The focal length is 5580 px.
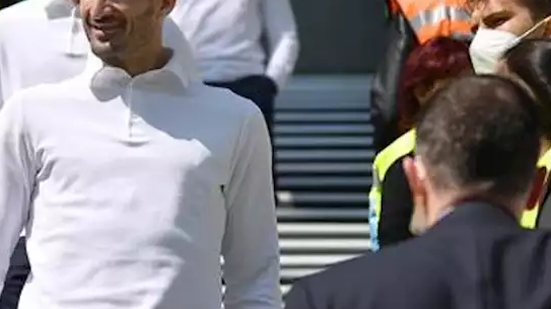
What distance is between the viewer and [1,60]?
12.4 metres

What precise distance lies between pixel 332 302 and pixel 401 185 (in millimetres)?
3142

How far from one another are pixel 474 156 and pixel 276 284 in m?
3.31

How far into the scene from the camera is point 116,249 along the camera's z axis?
10.3 meters

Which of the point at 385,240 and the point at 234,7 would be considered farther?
the point at 234,7

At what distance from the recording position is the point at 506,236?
7.50 meters

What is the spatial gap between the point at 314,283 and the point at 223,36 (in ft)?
36.2

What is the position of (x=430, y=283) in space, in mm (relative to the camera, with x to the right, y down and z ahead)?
(208, 173, 7480)

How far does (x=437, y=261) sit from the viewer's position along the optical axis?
24.6 ft

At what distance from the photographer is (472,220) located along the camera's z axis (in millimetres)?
7517

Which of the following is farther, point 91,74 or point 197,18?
point 197,18

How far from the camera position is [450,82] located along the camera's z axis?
25.7 ft

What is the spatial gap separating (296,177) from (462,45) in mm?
13082

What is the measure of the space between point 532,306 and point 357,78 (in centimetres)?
2444

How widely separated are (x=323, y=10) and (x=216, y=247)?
22688mm

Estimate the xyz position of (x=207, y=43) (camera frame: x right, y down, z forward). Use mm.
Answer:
(-226, -371, 18564)

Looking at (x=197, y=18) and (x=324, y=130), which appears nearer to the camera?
(x=197, y=18)

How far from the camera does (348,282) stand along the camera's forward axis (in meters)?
7.57

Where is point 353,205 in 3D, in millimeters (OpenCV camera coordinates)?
(328, 213, 23484)

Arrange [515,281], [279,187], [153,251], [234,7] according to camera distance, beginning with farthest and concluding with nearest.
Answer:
[279,187], [234,7], [153,251], [515,281]

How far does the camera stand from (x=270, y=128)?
20.1m

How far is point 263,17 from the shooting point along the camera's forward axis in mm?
18959

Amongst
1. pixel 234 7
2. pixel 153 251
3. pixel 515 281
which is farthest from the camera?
pixel 234 7
